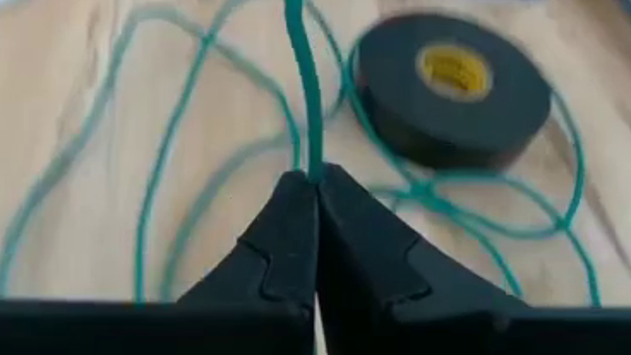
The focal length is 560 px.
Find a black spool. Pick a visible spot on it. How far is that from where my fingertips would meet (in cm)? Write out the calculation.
Where the fingertips would meet: at (314, 198), depth ≈ 11.0 cm
Black spool: at (455, 95), depth ≈ 21.0 cm
Forward = object depth - fingertip depth = 21.0 - 11.0 = 10.0 cm
Right of the fingertips ≈ 6.2 cm
Down from the fingertips ≈ -2.1 cm
Distance = √(forward² + right² + down²) = √(10.0² + 6.2² + (-2.1)²) = 12.0 cm
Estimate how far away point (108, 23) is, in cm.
24.5
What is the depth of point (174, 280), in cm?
16.8
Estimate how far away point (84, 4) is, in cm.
25.2
